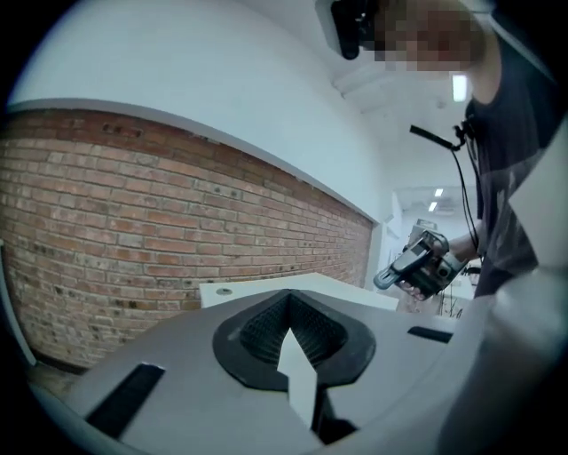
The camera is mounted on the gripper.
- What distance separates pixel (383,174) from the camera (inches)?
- Somewhere near 76.4 inches.
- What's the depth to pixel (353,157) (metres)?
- The depth is 1.205 metres.
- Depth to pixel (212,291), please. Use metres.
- 0.448 metres or so.
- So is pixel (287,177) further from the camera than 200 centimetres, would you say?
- No
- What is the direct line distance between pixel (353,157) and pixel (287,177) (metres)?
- roughly 0.869 metres
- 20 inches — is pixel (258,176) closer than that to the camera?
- No
